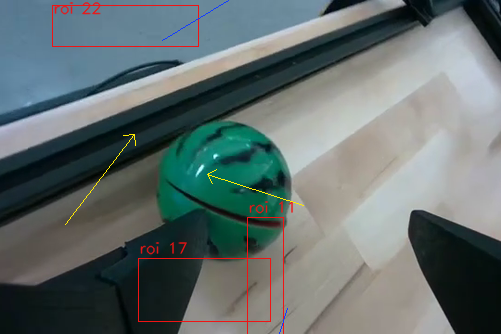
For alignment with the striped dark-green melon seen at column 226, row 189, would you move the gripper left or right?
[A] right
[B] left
B
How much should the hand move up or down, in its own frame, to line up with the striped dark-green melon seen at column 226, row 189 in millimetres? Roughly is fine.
up: 9 millimeters
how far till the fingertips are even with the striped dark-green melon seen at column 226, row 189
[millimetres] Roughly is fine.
9 millimeters
